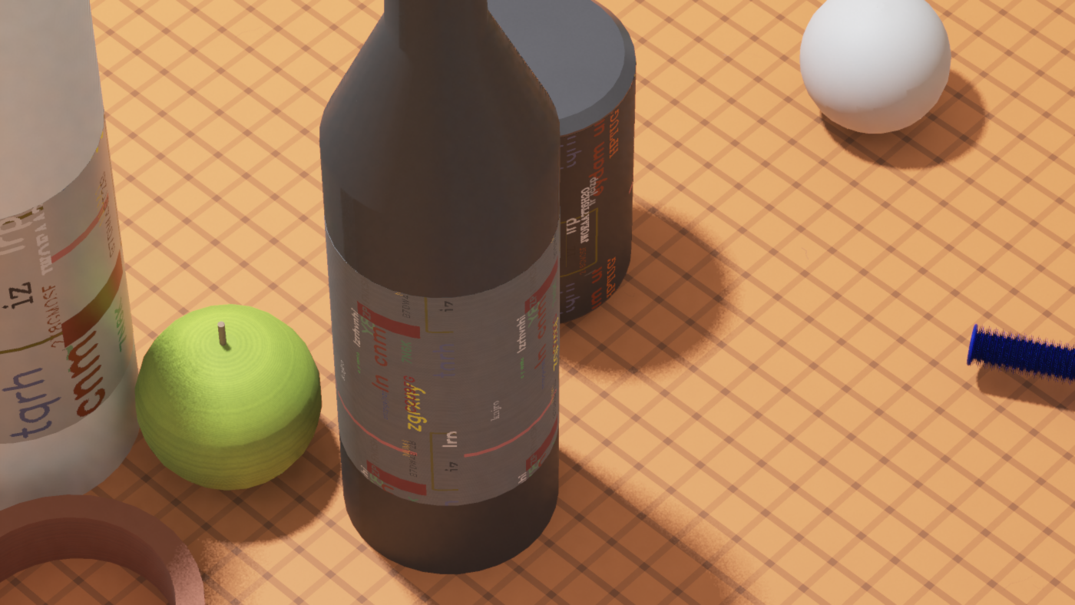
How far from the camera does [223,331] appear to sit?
1.312m

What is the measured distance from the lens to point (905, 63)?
1.420 metres

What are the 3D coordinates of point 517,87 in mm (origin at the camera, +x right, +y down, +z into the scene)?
(-6, -66, 1184)

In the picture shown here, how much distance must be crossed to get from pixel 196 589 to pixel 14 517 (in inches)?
2.78

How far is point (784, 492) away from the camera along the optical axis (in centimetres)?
135.2

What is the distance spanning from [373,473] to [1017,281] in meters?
0.266

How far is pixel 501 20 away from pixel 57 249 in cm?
19.0

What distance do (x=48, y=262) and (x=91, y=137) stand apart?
0.045m

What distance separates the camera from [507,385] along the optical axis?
1.258 metres

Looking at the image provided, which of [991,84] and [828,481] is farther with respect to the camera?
[991,84]

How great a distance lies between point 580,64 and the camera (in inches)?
52.48

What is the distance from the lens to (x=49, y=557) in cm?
133.2

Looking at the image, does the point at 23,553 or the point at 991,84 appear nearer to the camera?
the point at 23,553

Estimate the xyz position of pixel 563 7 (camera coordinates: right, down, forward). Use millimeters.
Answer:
(9, -104, 1350)

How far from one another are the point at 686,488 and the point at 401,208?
214mm

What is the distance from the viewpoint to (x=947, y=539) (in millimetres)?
1339

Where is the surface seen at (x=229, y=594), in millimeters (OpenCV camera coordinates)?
(-106, 101, 1325)

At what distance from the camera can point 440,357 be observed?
1.237 metres

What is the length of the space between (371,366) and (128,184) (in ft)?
0.736

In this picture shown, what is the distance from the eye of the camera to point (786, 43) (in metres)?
1.490
